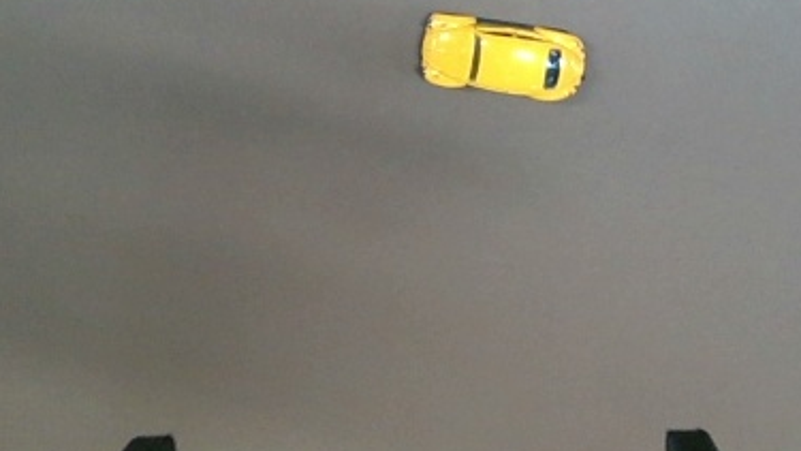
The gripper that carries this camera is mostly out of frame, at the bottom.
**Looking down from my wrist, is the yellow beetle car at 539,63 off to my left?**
no

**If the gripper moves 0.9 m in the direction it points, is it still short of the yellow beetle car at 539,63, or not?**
no

